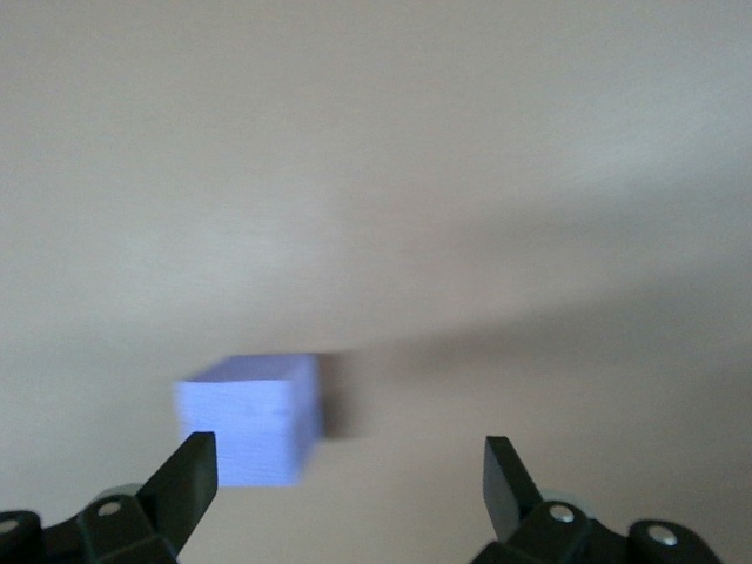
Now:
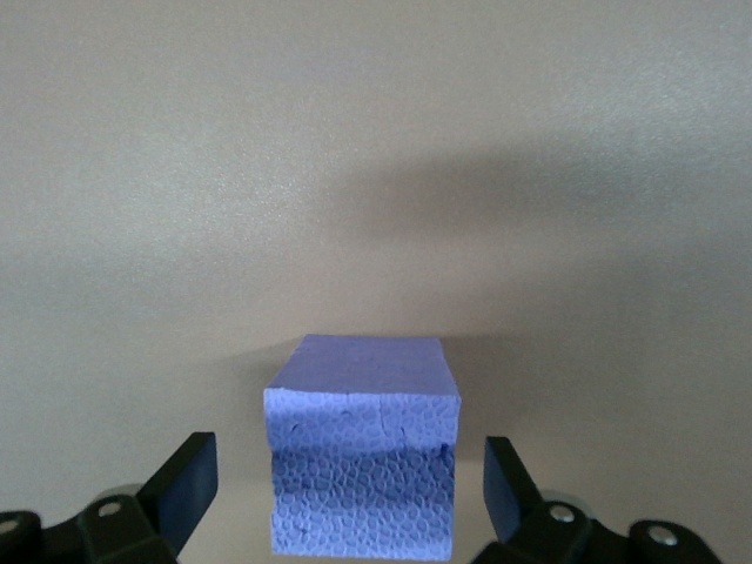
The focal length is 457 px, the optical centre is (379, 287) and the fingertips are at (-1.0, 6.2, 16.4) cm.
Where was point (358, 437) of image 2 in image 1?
[231, 409]
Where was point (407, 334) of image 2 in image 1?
[296, 352]
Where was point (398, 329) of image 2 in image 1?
[286, 348]
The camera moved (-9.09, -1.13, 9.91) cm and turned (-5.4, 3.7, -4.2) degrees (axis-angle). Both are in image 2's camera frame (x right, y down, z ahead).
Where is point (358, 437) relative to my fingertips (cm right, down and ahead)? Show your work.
Same point in image 1: (231, 409)
Lens distortion: small
Without the rotation = (231, 409) rotated by (5.4, -3.7, 4.2) degrees = (194, 354)
Parallax in x = 194 - 358 = -164 px
Pixels from centre = 194 - 379 = -185 px
Depth = (focal length × move right - pixels from centre × move ahead) / parallax = (457 × (-9.09) - (-185) × 9.91) / (-164) = (-4154.13 - (-1833.35)) / (-164) = -2320.78 / (-164) = 14.2 cm
Right of the camera = (x - centre x) × depth / focal length = (358 - 379) × 14.2 / 457 = -0.7 cm
Down from the camera = (y - centre y) × depth / focal length = (437 - 287) × 14.2 / 457 = 4.7 cm
From the fingertips = (right, down, depth) - fingertips = (-0.7, 4.7, 14.2) - (-1.0, 6.2, 16.4) = (0.3, -1.5, -2.2) cm
Is that point where the fingertips would close? maybe
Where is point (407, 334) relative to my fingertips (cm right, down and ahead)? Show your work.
Same point in image 1: (296, 352)
Lens distortion: small
Without the rotation = (296, 352) rotated by (5.4, -3.7, 4.2) degrees = (263, 302)
Parallax in x = 263 - 407 = -144 px
Pixels from centre = 263 - 379 = -116 px
Depth = (focal length × move right - pixels from centre × move ahead) / parallax = (457 × (-9.09) - (-116) × 9.91) / (-144) = (-4154.13 - (-1149.56)) / (-144) = -3004.57 / (-144) = 20.9 cm
Right of the camera = (x - centre x) × depth / focal length = (407 - 379) × 20.9 / 457 = 1.3 cm
Down from the camera = (y - centre y) × depth / focal length = (334 - 287) × 20.9 / 457 = 2.1 cm
From the fingertips = (right, down, depth) - fingertips = (1.3, 2.1, 20.9) - (-1.0, 6.2, 16.4) = (2.3, -4.1, 4.5) cm
Is that point where the fingertips would close? no
